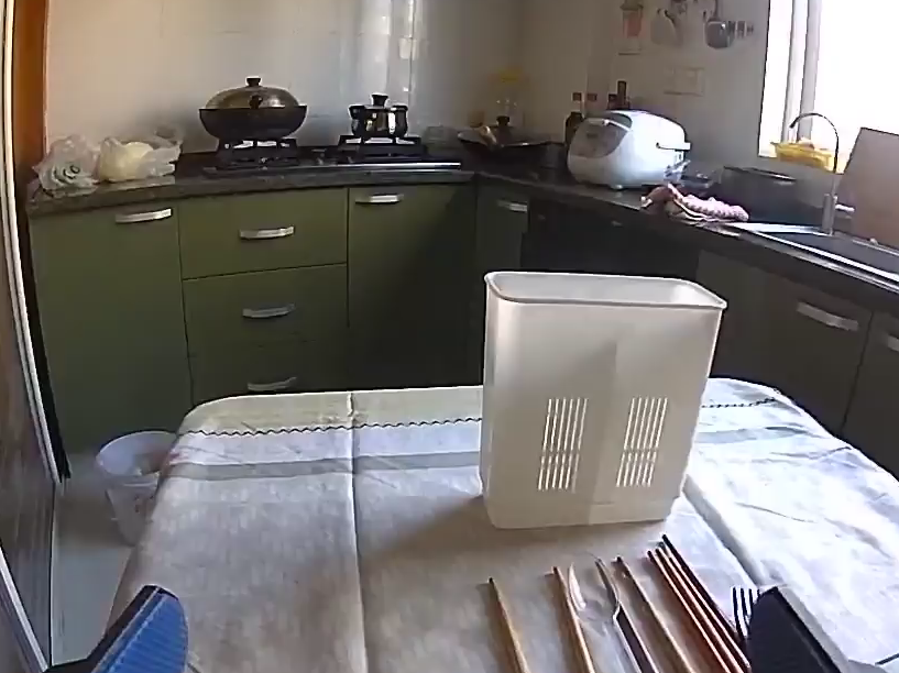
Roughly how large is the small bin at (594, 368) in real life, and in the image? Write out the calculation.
Real size ~ 16.5 cm
Edges: (597, 523), (606, 275)
Size in pixels = sqrt((606 - 597)**2 + (523 - 275)**2) = 248 px
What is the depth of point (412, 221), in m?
1.889
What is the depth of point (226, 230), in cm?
165.3
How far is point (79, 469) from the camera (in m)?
1.712
